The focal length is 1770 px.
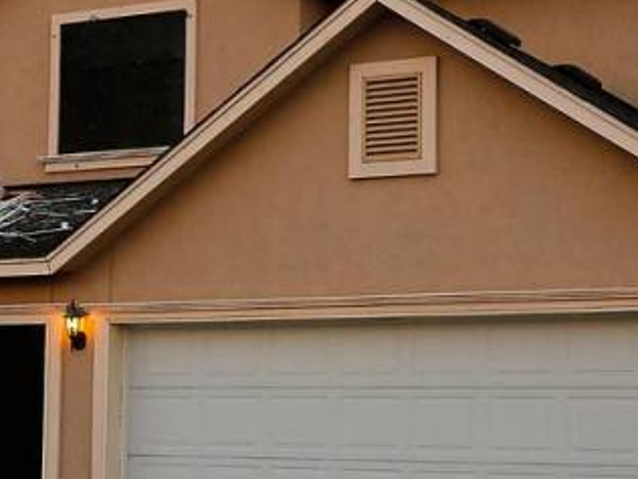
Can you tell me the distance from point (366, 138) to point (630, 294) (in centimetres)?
247

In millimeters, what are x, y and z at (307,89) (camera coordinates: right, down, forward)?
(-91, -1192, 14166)

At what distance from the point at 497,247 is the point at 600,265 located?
81 cm

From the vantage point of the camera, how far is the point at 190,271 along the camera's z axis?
47.8 feet

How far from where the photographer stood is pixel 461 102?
13.6m

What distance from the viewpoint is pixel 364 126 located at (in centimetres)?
1394

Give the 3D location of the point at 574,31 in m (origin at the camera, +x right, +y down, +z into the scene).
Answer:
(2.29, -1.87, 16.11)

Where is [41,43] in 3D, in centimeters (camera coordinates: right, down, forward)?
(-284, -200, 1799)

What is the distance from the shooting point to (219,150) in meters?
14.5

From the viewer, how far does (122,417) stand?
1492cm

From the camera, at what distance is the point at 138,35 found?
1751 cm

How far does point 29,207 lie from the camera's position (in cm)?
1669

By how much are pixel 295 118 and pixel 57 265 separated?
7.86 feet

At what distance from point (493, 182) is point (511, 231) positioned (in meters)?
0.40

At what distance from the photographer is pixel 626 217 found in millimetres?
12919

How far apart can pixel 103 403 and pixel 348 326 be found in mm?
2280

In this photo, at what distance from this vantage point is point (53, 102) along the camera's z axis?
17.8m
